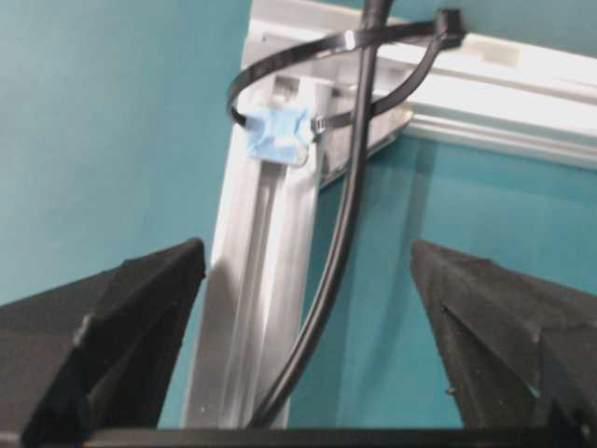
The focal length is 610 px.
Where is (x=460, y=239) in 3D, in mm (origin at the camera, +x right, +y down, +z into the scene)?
(59, 3, 217)

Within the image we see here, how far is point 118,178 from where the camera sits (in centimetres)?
20.5

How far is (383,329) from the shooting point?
0.675 feet

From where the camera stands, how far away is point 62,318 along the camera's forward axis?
0.309ft

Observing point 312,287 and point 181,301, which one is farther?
point 312,287

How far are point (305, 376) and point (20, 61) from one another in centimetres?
14.5

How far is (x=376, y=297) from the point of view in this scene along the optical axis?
0.682ft

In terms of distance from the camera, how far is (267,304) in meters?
0.175

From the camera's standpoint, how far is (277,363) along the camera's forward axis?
0.170 m

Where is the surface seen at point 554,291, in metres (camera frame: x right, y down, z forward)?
(0.046, 0.010, 0.107)

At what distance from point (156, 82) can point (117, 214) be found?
50mm

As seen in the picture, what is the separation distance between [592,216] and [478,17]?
88 millimetres

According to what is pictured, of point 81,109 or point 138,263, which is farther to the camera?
point 81,109

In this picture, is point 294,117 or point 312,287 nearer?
point 294,117

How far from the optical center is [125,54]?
8.47 inches

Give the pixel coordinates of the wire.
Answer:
[341,234]

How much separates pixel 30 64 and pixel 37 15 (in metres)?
0.019

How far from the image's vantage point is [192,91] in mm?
215
